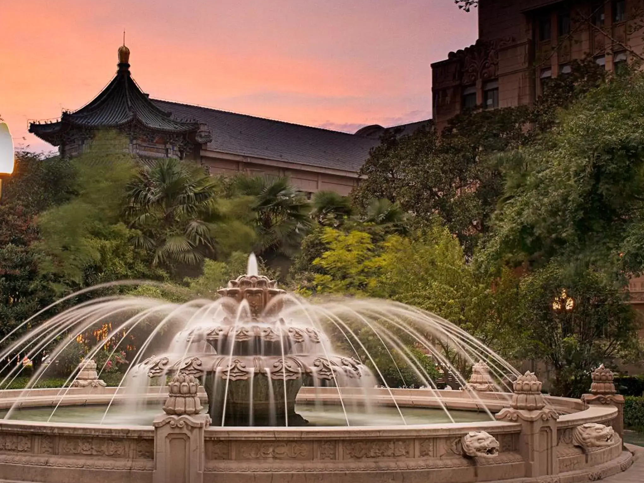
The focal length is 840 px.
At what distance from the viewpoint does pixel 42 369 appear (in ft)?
91.5

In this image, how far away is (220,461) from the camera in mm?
12524

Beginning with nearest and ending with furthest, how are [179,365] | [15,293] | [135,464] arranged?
[135,464], [179,365], [15,293]

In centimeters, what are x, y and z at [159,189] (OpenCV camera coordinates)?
(-861, -277, 4388)

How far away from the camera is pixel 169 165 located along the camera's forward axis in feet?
149

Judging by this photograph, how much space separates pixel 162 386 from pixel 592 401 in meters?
10.7

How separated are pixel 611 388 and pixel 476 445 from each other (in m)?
8.18

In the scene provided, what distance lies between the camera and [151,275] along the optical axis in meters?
41.1

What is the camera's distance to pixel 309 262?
42643 mm

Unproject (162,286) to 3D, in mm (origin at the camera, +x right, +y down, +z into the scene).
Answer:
(-7396, 2110, 38477)

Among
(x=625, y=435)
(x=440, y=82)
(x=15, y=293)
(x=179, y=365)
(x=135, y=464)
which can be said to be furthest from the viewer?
(x=440, y=82)

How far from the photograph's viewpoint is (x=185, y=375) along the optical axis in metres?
13.2

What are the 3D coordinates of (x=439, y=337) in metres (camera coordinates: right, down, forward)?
(4.11, 3.38, 29.48)

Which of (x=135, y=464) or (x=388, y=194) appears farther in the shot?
(x=388, y=194)

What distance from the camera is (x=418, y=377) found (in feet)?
97.5

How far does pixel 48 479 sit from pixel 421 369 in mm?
18065

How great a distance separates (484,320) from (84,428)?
21800 mm

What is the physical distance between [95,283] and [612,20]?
36094mm

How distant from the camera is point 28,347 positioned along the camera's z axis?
3500 centimetres

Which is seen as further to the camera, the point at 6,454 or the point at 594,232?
the point at 594,232

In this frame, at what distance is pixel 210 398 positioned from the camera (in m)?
15.5

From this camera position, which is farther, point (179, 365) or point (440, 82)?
point (440, 82)

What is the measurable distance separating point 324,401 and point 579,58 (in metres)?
38.0
